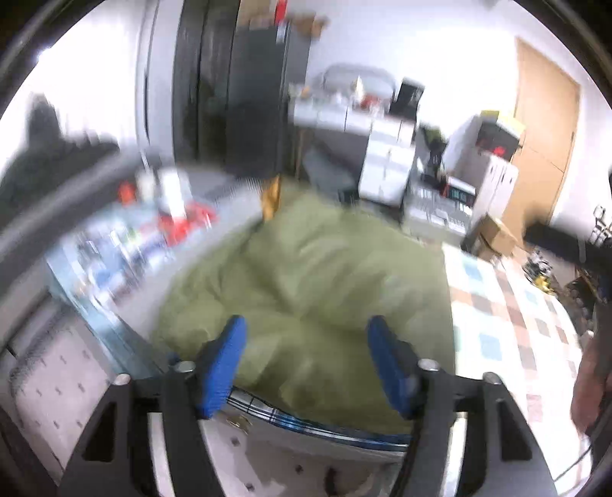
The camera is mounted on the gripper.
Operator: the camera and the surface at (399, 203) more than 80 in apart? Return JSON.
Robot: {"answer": false}
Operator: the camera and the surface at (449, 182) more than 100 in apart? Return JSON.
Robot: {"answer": false}
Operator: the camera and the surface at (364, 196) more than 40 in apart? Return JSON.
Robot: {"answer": true}
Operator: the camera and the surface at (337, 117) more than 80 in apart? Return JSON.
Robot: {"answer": false}
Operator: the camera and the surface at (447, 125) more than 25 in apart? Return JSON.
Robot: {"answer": true}
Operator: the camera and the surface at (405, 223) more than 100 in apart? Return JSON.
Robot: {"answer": false}
